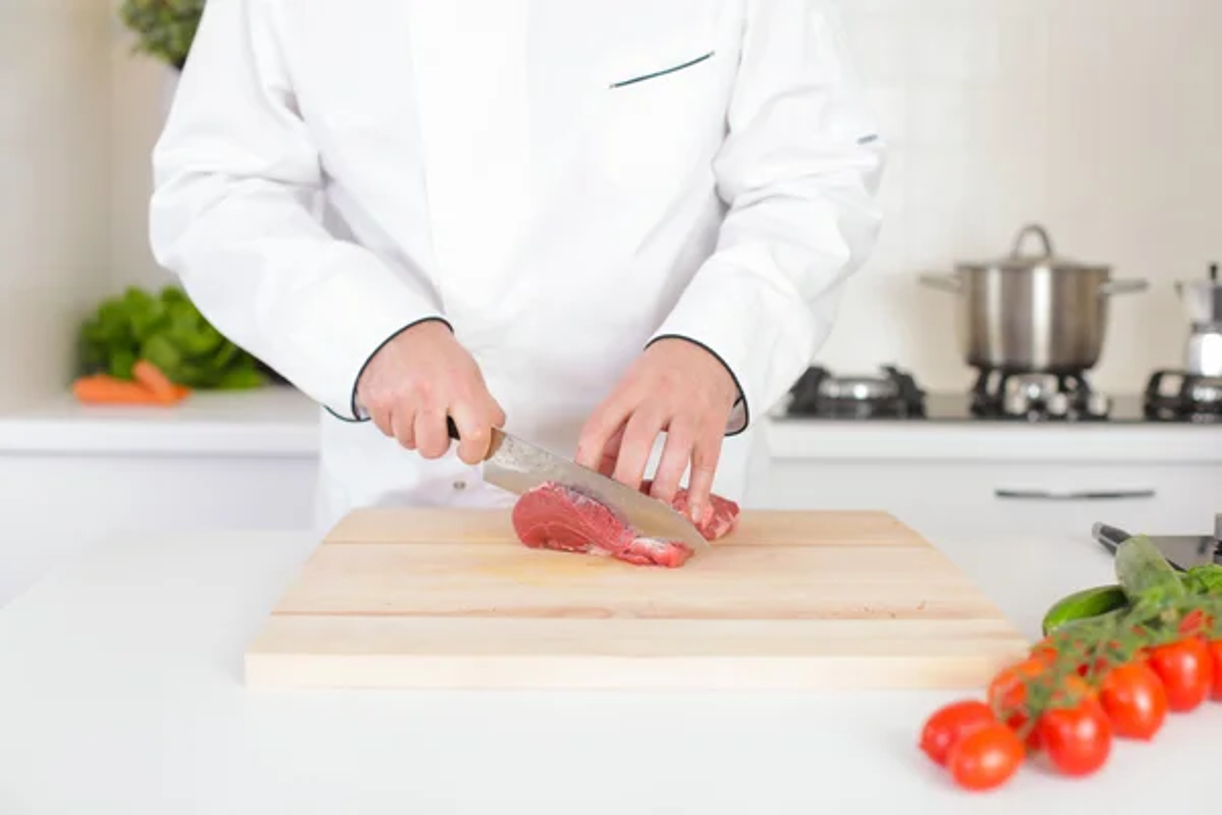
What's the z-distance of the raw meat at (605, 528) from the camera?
~1.83 meters
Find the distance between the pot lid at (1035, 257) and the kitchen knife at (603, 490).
~1.12 meters
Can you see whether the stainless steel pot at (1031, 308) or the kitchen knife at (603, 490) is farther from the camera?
the stainless steel pot
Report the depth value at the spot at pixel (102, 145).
~3.01 meters
